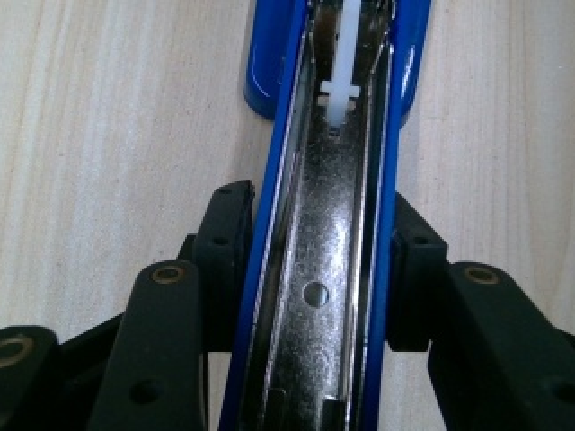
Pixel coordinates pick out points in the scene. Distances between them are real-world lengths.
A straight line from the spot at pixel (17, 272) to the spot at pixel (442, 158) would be 0.13 m long.
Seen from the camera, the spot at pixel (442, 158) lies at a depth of 0.12 m.
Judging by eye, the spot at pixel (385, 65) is 0.08 m from the camera.
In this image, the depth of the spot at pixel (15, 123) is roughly 0.12 m.
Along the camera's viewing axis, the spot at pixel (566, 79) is 0.12 m out.
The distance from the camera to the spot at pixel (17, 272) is 0.11 m.
